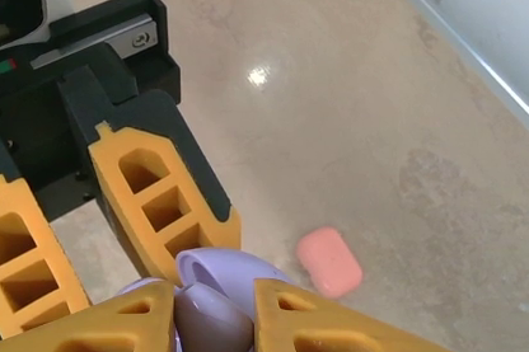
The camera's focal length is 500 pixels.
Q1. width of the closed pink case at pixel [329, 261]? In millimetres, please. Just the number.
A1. 45

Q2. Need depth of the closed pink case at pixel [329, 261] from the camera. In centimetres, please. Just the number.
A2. 44.1

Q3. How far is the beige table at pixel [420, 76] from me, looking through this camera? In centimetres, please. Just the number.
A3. 59.6

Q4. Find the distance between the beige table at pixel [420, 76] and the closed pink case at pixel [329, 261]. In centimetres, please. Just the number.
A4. 27.6

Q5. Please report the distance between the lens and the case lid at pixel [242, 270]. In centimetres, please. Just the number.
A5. 10.1

